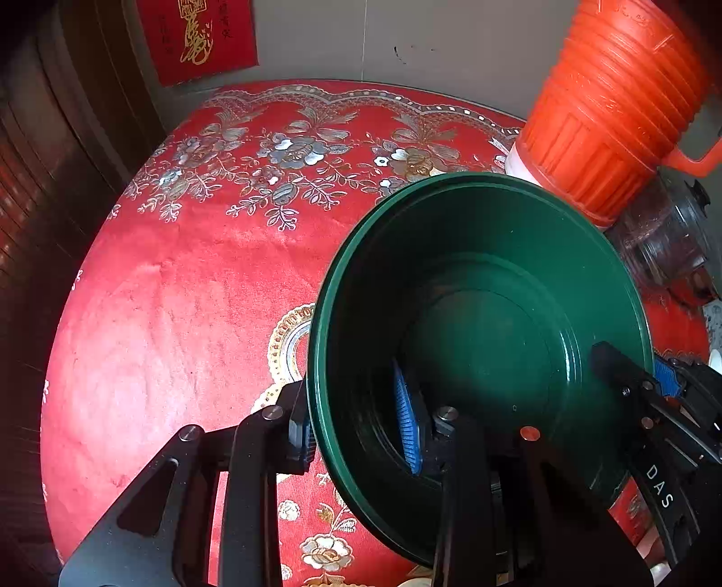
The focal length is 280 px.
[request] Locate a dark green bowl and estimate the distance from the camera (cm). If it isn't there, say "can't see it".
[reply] (488, 289), 15.0 centimeters
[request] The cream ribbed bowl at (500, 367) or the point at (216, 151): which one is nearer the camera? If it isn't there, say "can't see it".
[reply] can't see it
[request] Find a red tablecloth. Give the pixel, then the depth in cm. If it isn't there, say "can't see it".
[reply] (181, 316), 14.5 centimeters
